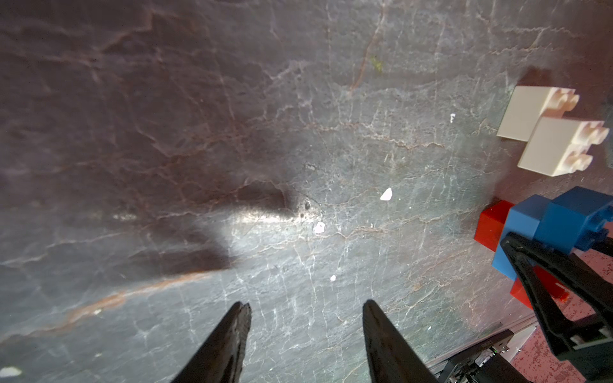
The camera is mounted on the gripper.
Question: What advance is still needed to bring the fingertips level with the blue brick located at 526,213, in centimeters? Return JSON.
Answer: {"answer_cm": 7.6}

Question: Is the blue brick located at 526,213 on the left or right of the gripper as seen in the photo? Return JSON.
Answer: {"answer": "right"}

